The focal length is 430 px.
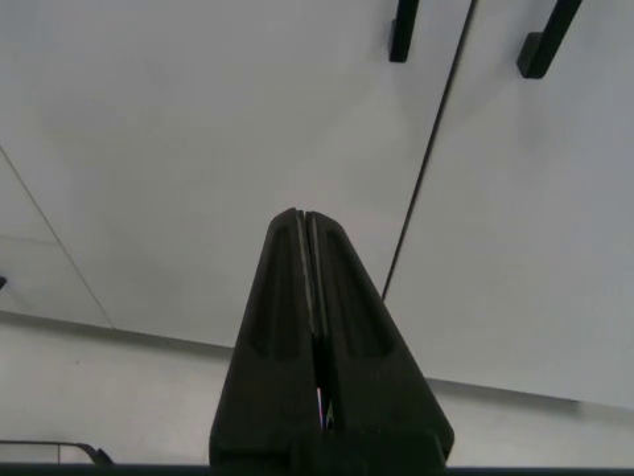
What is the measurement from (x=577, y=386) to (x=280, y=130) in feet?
1.725

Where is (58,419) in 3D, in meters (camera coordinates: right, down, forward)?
(-0.413, 0.291, 0.650)

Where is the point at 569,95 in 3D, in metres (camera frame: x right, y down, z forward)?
(0.166, -0.094, 0.303)

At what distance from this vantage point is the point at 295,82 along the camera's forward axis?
0.314 m

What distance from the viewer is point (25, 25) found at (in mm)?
290

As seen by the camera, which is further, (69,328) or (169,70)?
(69,328)

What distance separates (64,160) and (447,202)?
1.163 feet

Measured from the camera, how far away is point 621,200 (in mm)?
365

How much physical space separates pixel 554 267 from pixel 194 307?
0.417 meters

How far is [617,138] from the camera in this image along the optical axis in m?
0.323

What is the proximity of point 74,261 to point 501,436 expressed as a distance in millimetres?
664

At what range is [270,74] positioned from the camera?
0.311 meters

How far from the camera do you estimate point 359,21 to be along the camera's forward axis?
280 mm

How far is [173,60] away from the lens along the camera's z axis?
306mm

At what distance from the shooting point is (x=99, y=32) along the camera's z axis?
0.958 ft

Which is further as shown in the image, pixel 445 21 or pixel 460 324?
pixel 460 324

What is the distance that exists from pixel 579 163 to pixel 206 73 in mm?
285

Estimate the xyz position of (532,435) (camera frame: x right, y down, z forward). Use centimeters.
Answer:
(32.4, 29.9, 68.9)

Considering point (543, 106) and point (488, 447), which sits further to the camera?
point (488, 447)

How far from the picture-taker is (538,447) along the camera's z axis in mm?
680

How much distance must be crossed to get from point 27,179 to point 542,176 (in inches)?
18.59

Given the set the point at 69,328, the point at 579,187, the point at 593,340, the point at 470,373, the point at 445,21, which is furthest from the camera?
the point at 69,328

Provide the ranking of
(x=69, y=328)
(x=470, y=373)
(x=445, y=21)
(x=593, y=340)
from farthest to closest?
(x=69, y=328) > (x=470, y=373) > (x=593, y=340) > (x=445, y=21)
